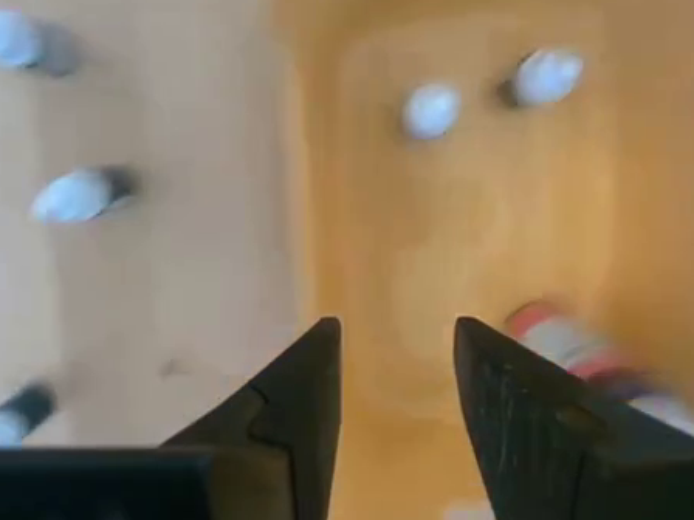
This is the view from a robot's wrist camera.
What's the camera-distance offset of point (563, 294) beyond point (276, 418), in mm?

159 millimetres

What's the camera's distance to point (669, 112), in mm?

183 millimetres

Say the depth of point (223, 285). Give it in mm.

224 millimetres

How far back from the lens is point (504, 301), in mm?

222 millimetres

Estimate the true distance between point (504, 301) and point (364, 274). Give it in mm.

63 millimetres

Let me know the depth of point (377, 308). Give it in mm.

224 millimetres

